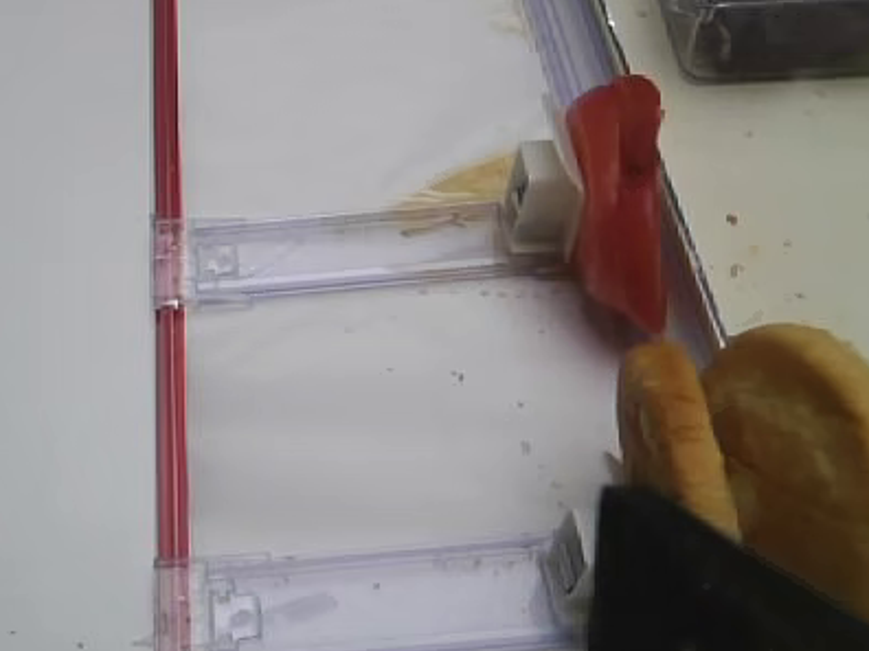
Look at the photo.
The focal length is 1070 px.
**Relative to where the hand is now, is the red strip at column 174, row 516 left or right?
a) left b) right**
a

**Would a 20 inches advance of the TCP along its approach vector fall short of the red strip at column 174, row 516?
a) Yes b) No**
b

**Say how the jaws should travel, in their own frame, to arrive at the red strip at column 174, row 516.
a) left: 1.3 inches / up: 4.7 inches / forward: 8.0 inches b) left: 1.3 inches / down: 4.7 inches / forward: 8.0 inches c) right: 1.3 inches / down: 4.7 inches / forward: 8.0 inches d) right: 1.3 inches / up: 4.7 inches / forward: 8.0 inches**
b

